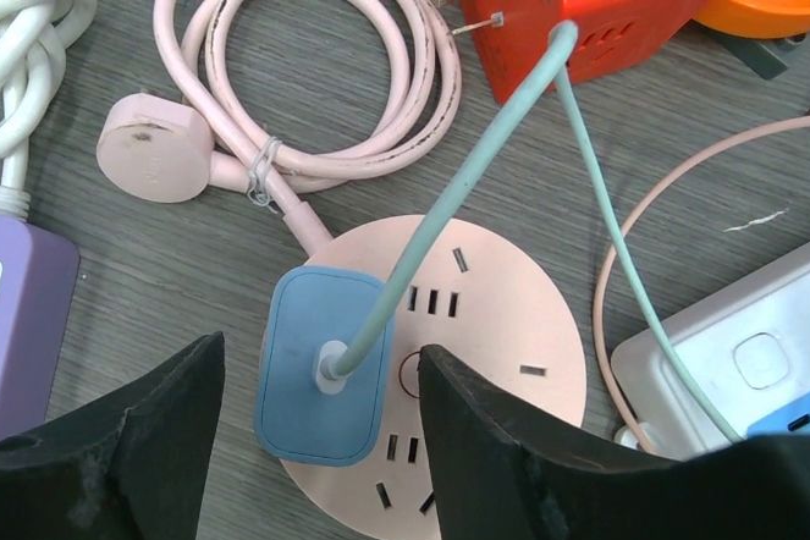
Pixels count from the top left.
Seen from the wrist camera, if a straight sideways move brings the gripper against the round pink socket disc, which side of the round pink socket disc, right or left, stays untouched?
right
Of the two sideways gaps around the white power strip, is the gap to the left border the smaller one?
no
For a grab at the centre of this view, which way would the grab be too far relative to the white power strip, left or right?
left
Would the red block located at (x=591, y=38) be in the half of this photo touching the neighbouring image if the neighbour went on the right?
yes
